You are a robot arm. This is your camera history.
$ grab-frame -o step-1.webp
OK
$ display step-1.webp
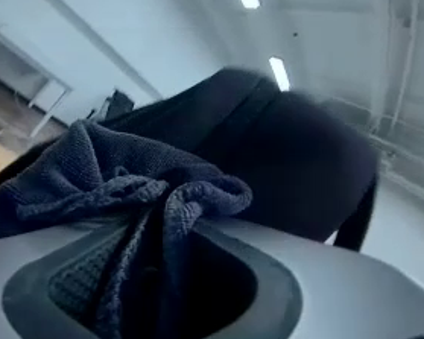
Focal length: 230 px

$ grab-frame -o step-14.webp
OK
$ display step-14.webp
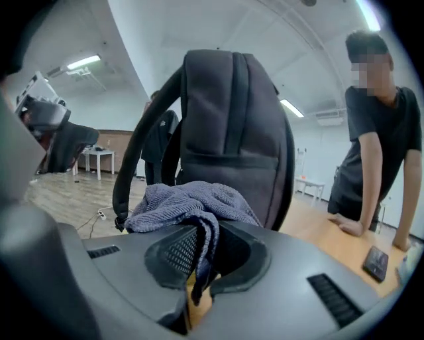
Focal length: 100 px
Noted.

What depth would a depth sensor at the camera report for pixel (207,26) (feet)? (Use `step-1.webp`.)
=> Approx. 11.8 feet.
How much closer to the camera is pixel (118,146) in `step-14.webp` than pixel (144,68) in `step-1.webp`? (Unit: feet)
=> 2.9 feet.
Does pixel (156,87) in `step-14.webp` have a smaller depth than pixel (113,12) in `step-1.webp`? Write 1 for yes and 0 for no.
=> 1
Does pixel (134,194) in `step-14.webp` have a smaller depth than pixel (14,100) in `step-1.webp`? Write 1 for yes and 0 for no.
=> 1
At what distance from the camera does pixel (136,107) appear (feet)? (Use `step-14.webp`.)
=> Approx. 7.7 feet.
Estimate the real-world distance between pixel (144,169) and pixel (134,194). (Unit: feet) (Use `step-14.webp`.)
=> Approx. 4.0 feet.
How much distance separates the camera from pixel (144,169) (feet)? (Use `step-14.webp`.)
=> Approx. 9.1 feet.
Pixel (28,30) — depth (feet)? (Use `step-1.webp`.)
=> Approx. 6.3 feet.
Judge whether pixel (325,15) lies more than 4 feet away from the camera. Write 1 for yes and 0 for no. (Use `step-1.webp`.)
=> 1
